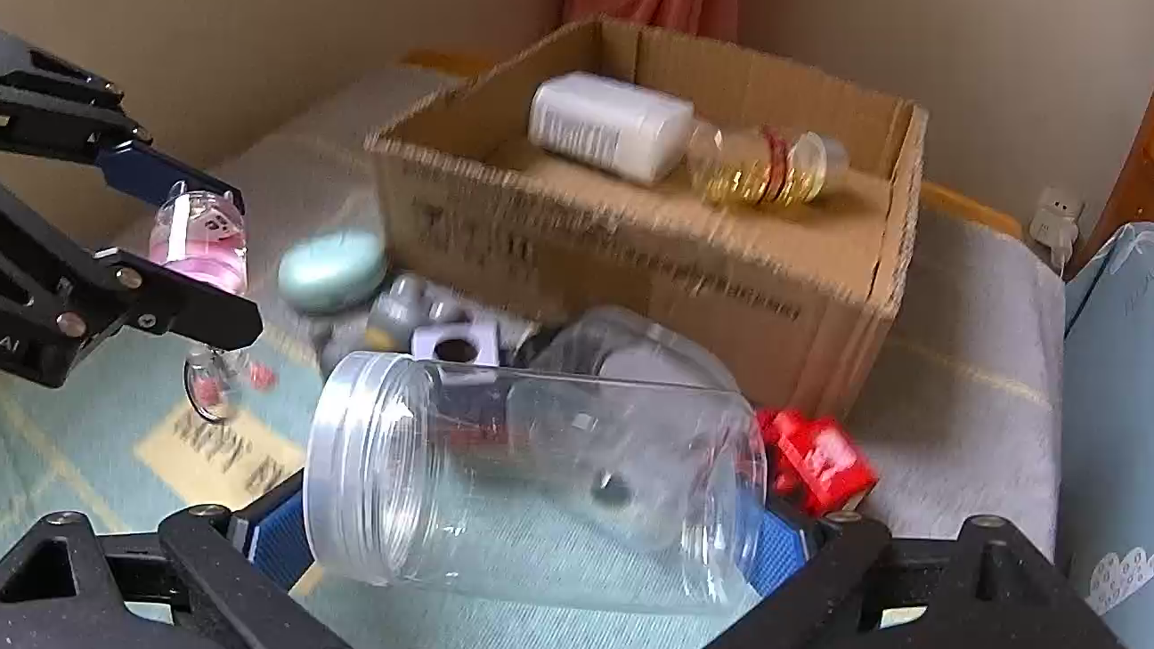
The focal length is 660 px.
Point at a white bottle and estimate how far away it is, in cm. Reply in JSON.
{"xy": [621, 128], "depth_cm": 36.5}
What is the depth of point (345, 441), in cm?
11.1
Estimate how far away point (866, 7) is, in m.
0.885
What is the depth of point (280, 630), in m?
0.063
